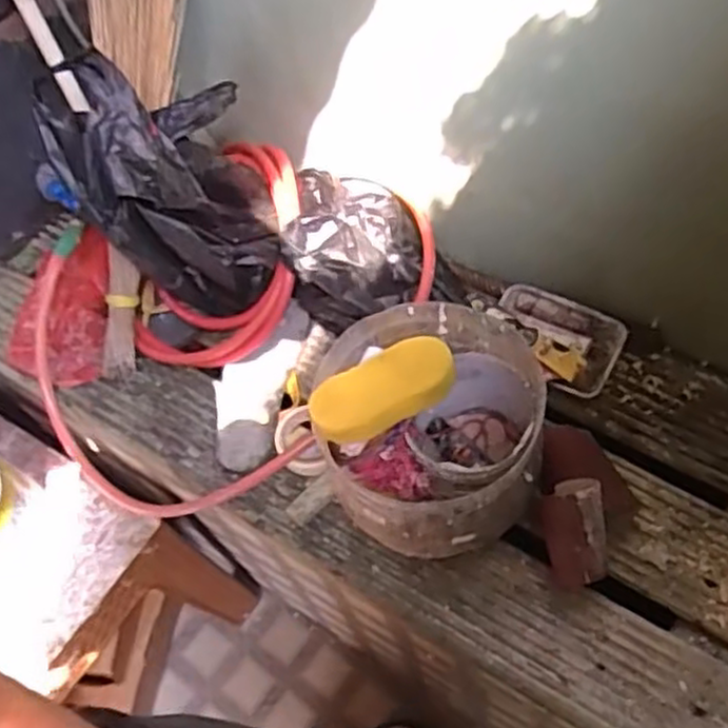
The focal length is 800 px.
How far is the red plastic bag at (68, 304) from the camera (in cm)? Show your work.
Endpoints: (85, 227), (74, 387)
Actual span ≈ 22.0 cm
Span in the image = √((85 - 74)² + (387 - 227)²) = 160 px
Distance from the camera = focal length · actual span / span in the image = 800 · 22.0 / 160 = 110.0 cm
